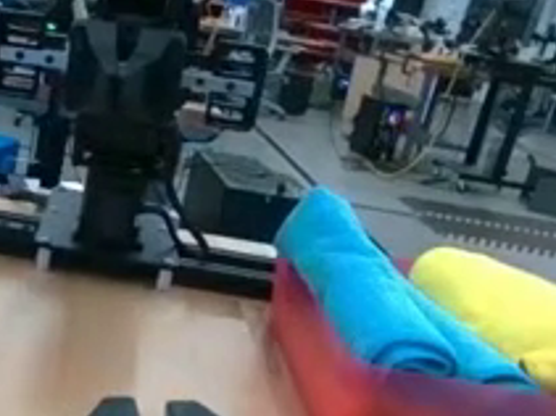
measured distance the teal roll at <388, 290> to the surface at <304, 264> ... 8 cm
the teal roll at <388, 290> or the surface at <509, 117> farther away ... the surface at <509, 117>
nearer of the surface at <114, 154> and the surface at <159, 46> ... the surface at <159, 46>
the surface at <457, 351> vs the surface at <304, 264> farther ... the surface at <304, 264>
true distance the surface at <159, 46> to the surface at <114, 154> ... 19 cm
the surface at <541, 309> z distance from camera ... 62 cm
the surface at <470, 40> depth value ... 538 cm
